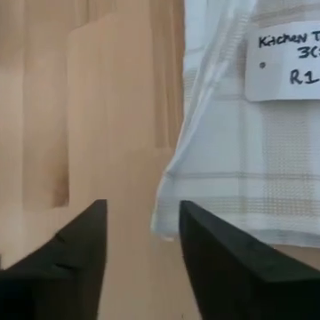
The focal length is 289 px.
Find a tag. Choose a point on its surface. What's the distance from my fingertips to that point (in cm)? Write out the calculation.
Where the fingertips would meet: at (147, 212), depth ≈ 10.9 cm
Tag: at (310, 60), depth ≈ 13.2 cm
Forward = object depth − fingertip depth = 13.2 − 10.9 = 2.3 cm
Right of the fingertips ≈ 7.8 cm
Down from the fingertips ≈ -6.6 cm
Straight-line distance = √(forward² + right² + down²) = √(2.3² + 7.8² + (-6.6)²) = 10.5 cm
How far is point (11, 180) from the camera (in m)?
0.233
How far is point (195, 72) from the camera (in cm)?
16.1
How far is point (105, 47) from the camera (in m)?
0.197
